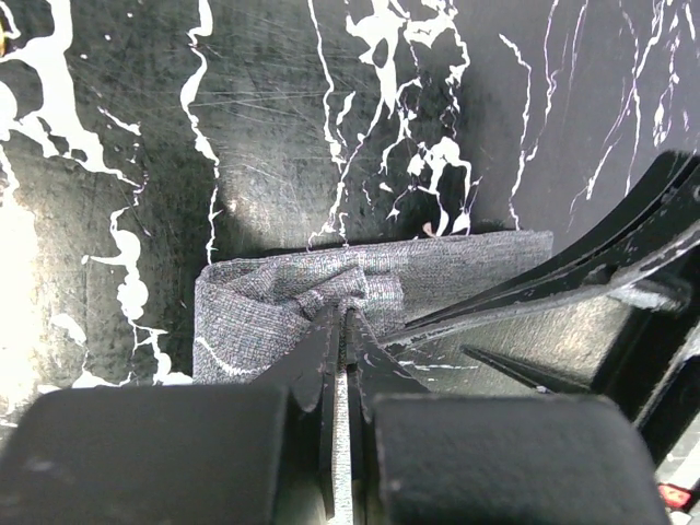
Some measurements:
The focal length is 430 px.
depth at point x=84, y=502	2.9 centimeters
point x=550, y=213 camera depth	20.2 centimeters
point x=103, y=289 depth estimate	12.9 centimeters
